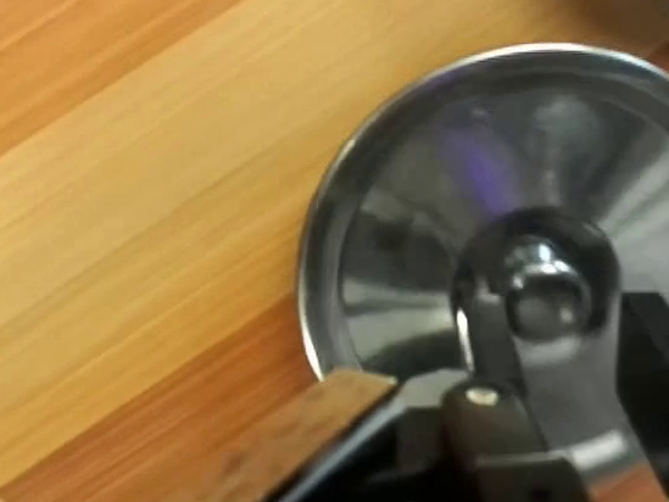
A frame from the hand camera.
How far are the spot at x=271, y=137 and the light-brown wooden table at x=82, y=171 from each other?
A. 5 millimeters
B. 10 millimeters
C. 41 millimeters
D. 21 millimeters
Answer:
C
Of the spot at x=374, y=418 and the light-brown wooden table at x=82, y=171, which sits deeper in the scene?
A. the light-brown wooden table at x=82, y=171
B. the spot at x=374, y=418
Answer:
A
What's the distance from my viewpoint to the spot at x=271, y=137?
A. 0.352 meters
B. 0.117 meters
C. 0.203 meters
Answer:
C
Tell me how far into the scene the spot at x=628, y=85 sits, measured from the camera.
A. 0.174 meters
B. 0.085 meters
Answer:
A
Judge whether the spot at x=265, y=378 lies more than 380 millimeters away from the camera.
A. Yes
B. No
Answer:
B
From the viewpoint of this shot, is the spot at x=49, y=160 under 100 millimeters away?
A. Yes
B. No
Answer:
B
